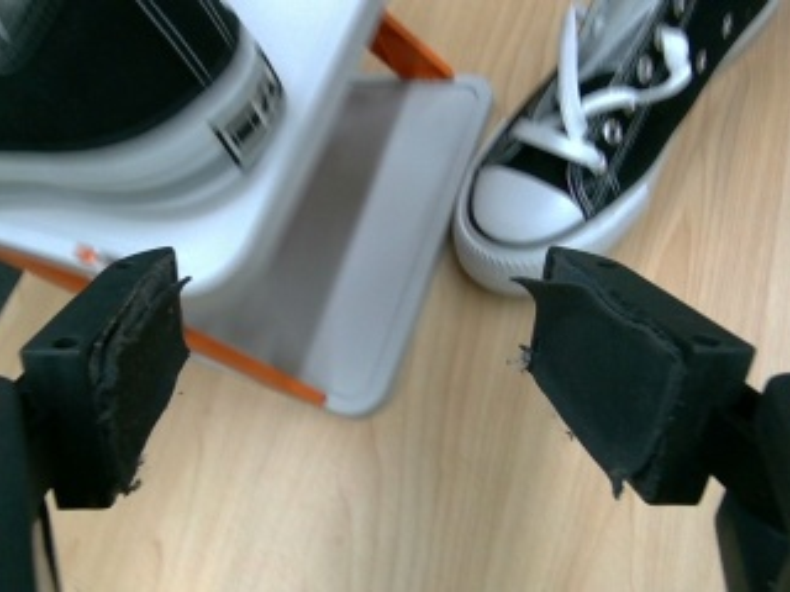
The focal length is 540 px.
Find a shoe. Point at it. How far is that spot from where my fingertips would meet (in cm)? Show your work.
Where the fingertips would meet: at (372, 326), depth ~ 11.2 cm
Shoe: at (569, 166), depth ~ 26.7 cm
Forward = object depth - fingertip depth = 26.7 - 11.2 = 15.5 cm
Right of the fingertips ~ 11.4 cm
Down from the fingertips ~ -7.1 cm
Straight-line distance = sqrt(forward**2 + right**2 + down**2) = sqrt(15.5**2 + 11.4**2 + (-7.1)**2) = 20.5 cm
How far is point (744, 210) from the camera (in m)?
0.27
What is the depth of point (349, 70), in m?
0.20
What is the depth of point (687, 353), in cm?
7.1
